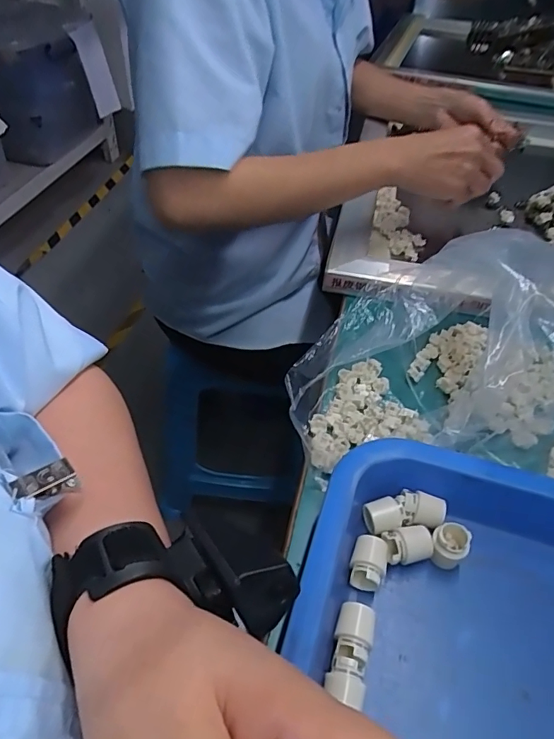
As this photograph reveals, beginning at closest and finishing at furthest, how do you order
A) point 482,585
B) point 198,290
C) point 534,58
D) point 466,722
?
1. point 466,722
2. point 482,585
3. point 198,290
4. point 534,58

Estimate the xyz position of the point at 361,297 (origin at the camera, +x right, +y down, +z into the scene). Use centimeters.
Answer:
(7.7, -6.6, 44.3)

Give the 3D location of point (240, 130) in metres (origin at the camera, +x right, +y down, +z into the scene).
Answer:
(-0.032, -0.210, 0.426)

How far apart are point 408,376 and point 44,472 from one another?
29.5 cm

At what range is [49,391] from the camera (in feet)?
0.909

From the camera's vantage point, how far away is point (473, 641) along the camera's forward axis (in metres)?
0.277

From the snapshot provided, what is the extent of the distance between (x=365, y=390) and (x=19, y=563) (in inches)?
10.96

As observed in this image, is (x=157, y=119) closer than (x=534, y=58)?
Yes

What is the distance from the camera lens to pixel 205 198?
17.25 inches

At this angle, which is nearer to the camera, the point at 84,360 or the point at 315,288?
the point at 84,360

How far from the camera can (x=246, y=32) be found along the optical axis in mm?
434

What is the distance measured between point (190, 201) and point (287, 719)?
1.351 ft

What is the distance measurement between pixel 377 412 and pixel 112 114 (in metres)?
2.283

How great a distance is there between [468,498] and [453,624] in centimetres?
7.6

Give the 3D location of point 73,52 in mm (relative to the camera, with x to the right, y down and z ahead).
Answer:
(-751, -1171, 1790)

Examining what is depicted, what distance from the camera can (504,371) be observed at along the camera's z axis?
31.4 centimetres

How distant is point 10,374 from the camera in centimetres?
24.7

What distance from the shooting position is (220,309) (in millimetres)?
671

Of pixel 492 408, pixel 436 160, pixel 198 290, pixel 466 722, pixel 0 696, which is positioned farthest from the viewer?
pixel 198 290

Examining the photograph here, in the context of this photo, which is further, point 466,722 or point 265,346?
point 265,346

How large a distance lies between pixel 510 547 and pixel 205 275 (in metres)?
0.487

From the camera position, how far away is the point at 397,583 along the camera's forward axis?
29.5 centimetres

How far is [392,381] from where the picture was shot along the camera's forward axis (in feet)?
1.330
